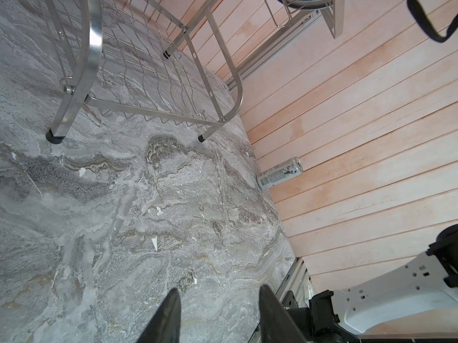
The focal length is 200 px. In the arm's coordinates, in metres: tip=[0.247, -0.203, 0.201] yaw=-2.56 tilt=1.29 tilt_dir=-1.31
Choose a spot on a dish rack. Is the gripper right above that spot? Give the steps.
Dish rack: at (131, 76)
Where the gripper would land: (70, 330)
Error right in the picture ≈ -0.058 m, after correcting for the viewing angle (in raw pixels, the point is right of the landing spot)
Error up in the picture ≈ 0.383 m
Picture right, in the arm's axes = (cos(yaw), sin(yaw)) = (cos(-2.56), sin(-2.56)) = (-0.836, -0.549)
Picture up, in the arm's axes = (-sin(yaw), cos(yaw)) = (0.549, -0.836)
Move = error right × picture right + error up × picture up = -0.058 × (-0.836, -0.549) + 0.383 × (0.549, -0.836) = (0.259, -0.288) m
Target = tip + move = (0.247, -0.203) + (0.259, -0.288) = (0.506, -0.491) m
Length of the move = √(0.259² + (-0.288)²) = 0.387 m
Lined up (within 0.02 m)? 0.387 ≥ 0.02, so no
